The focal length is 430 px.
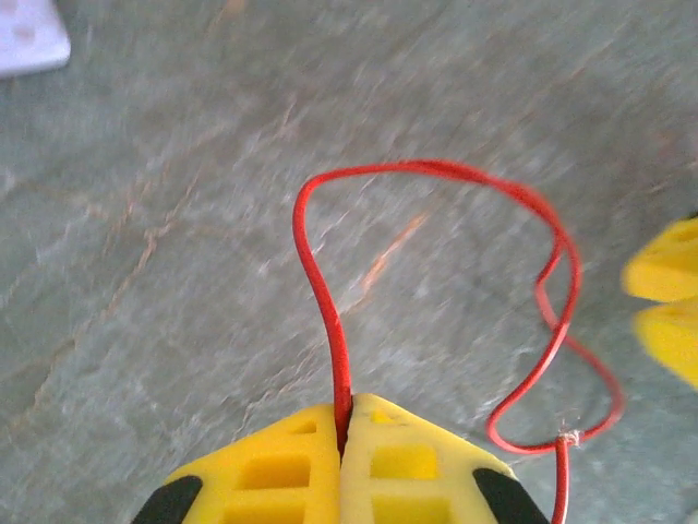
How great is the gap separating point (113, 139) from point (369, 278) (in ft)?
0.468

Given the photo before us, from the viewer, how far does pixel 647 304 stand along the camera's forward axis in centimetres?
23.8

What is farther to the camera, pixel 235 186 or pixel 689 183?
pixel 689 183

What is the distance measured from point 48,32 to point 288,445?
0.733 ft

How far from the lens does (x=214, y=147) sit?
0.217m

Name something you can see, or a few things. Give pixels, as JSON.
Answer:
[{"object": "loose red wire", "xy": [436, 170]}]

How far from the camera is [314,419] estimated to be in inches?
3.17

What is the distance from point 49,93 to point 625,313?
0.321 meters

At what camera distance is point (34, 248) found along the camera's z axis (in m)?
0.186

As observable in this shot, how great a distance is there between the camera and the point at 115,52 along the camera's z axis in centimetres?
22.3

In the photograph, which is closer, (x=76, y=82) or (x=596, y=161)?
(x=76, y=82)

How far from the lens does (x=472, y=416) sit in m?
0.200

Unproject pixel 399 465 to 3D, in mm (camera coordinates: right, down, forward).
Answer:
(9, 34, 72)

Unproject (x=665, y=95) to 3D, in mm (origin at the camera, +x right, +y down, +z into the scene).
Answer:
(223, -116, 294)

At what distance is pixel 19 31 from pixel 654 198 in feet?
1.149

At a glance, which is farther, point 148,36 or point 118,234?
point 148,36

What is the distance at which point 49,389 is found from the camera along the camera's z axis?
17.1 cm

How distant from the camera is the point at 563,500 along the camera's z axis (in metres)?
0.196
